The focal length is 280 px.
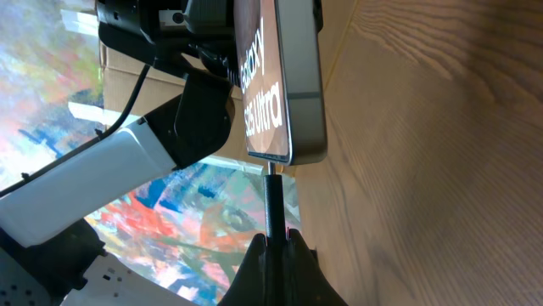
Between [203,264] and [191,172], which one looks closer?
[191,172]

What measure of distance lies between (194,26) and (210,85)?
9.3 cm

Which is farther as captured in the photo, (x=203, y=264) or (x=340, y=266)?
(x=203, y=264)

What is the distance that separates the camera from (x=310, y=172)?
0.706m

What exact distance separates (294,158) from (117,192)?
250 mm

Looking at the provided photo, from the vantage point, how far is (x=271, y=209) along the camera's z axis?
0.089 m

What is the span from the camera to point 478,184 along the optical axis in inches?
8.65

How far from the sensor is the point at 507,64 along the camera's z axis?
219mm

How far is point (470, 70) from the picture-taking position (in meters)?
0.255

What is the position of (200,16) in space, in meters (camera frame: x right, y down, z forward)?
(-0.035, -0.068, 0.139)

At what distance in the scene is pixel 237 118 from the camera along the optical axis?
793mm

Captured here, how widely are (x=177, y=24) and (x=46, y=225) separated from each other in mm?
235

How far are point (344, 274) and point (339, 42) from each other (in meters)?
0.527

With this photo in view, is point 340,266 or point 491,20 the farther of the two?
point 340,266

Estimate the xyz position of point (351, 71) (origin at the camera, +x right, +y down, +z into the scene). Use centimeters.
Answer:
(17.1, -16.4, 56.6)

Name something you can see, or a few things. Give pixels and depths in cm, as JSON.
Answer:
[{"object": "charger", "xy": [273, 200], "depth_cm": 8.9}]

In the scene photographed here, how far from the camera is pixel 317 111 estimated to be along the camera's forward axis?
6.0 centimetres

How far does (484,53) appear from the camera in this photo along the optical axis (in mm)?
244
